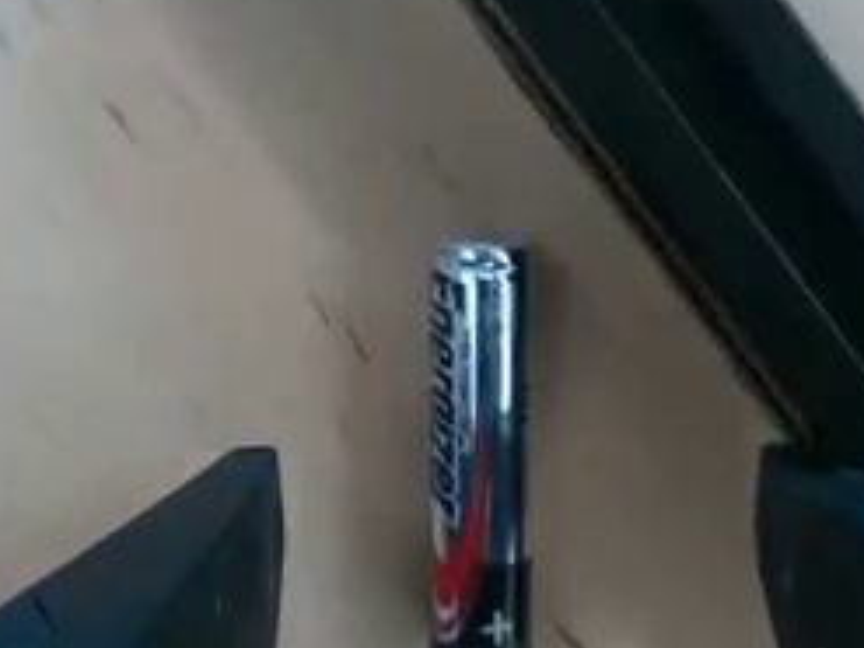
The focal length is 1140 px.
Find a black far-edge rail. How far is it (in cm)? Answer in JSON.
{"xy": [638, 85], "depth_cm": 10.5}
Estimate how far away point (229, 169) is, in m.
0.11
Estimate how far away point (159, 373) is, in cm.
11.5
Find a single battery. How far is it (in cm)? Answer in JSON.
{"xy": [473, 464], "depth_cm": 11.1}
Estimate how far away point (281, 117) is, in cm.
11.4
